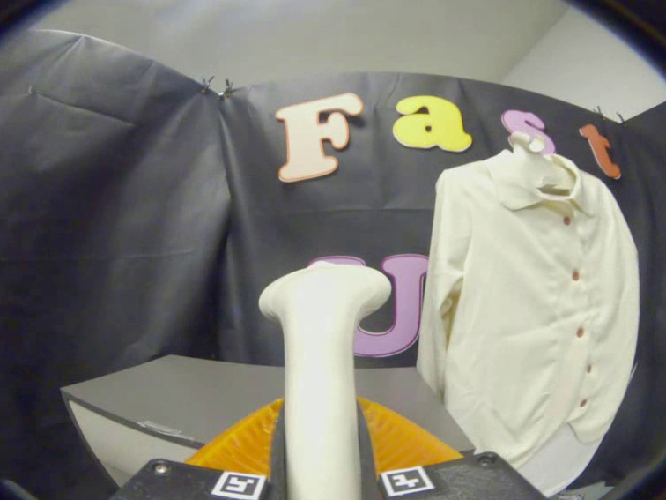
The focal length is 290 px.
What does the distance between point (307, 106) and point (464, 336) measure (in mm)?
813

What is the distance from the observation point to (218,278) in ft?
2.231

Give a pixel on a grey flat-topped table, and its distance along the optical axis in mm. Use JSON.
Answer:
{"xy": [168, 400], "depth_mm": 301}

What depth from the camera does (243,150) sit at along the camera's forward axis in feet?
2.600

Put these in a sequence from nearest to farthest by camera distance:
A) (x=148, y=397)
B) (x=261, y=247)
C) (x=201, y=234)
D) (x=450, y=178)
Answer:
(x=148, y=397) < (x=450, y=178) < (x=201, y=234) < (x=261, y=247)

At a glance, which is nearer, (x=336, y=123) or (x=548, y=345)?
(x=548, y=345)

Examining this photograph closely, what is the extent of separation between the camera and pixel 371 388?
0.384 meters

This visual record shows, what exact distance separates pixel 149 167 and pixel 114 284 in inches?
12.78

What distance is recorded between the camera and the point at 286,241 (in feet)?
2.426

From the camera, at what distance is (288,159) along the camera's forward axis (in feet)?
2.522

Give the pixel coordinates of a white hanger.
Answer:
[533,158]

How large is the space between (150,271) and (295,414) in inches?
22.76

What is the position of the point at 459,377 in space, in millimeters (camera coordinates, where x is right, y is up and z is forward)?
(164, -182, 309)

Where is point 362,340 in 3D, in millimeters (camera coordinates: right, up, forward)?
(75, -257, 683)

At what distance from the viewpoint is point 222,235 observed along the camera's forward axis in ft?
2.254

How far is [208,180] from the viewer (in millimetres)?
702

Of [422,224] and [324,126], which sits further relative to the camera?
[324,126]

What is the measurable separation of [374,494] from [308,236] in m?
0.696

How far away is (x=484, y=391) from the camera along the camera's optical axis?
0.973ft
